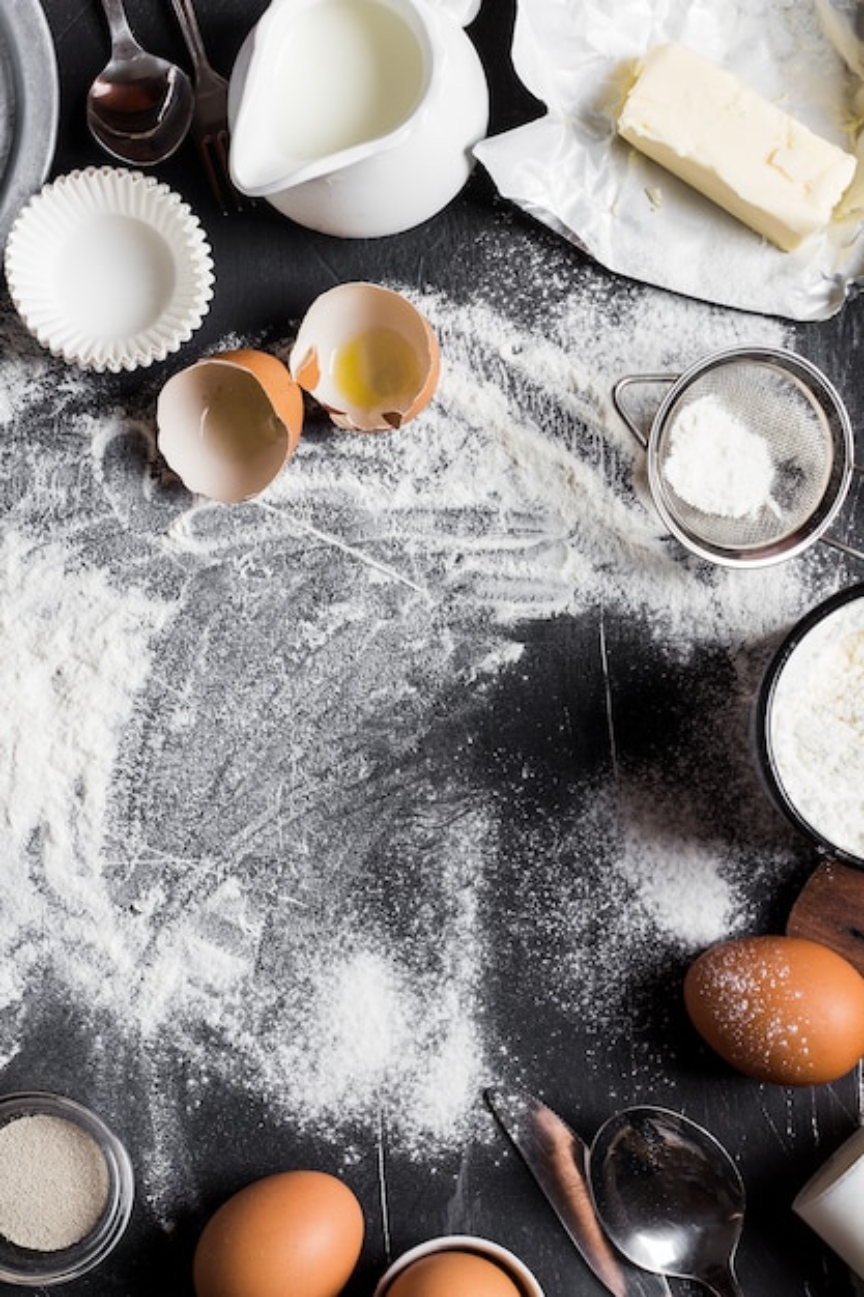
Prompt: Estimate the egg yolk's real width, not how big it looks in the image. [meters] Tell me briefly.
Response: 0.030 m wide.

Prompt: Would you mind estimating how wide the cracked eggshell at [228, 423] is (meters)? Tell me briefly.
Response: Around 0.047 m, I'd say.

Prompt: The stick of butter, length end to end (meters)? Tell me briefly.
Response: close to 0.077 m

